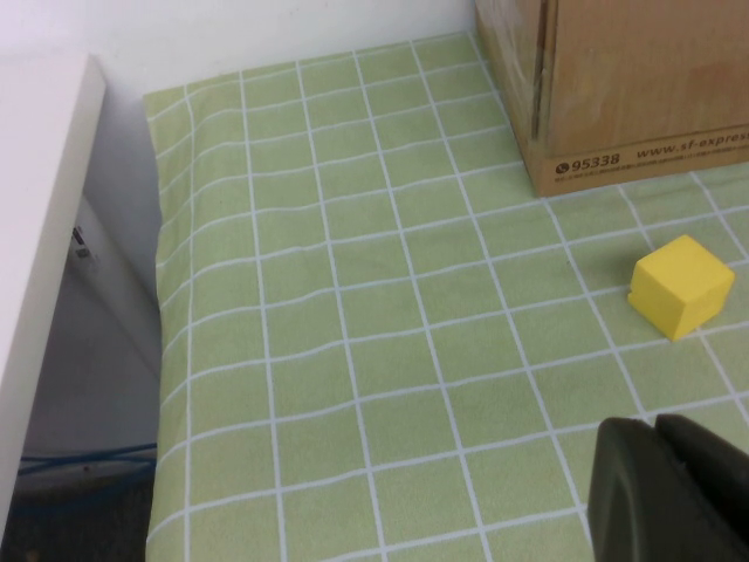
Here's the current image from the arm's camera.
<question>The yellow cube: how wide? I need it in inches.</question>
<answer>2.1 inches</answer>
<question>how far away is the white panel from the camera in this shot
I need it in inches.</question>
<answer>18.6 inches</answer>
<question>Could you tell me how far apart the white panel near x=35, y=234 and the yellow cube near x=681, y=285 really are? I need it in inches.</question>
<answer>15.7 inches</answer>
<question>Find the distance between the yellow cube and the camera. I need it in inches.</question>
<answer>14.8 inches</answer>
